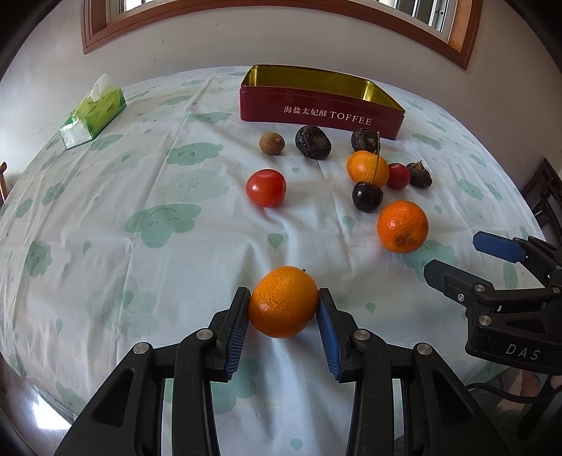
the red tomato at (266, 186) measured width (millimeters):
31
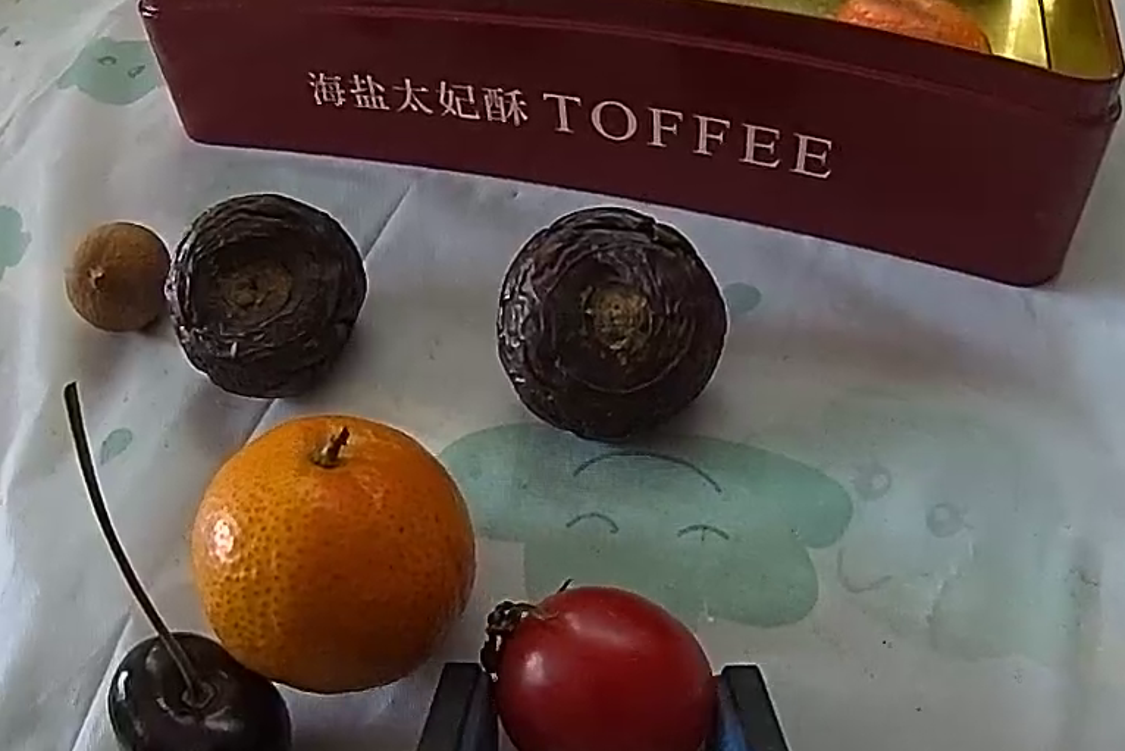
the dark fruit at (607, 310) measured width (millimeters):
37
